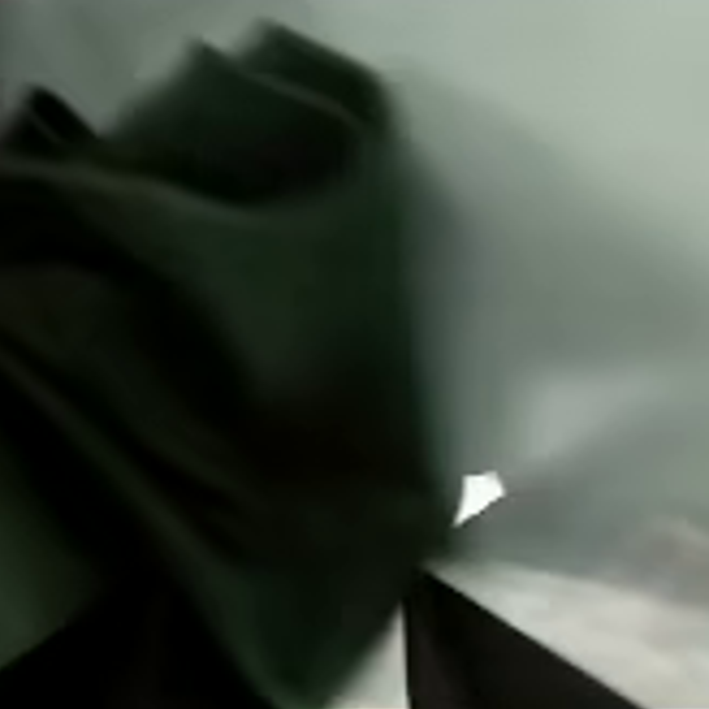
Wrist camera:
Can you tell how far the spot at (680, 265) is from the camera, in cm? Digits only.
12.4

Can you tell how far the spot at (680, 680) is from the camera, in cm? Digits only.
15.0

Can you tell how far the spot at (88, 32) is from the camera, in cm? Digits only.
16.1

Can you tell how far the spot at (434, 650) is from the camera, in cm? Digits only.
16.8

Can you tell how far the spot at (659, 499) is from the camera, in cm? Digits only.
13.8

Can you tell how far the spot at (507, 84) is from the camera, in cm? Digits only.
12.7

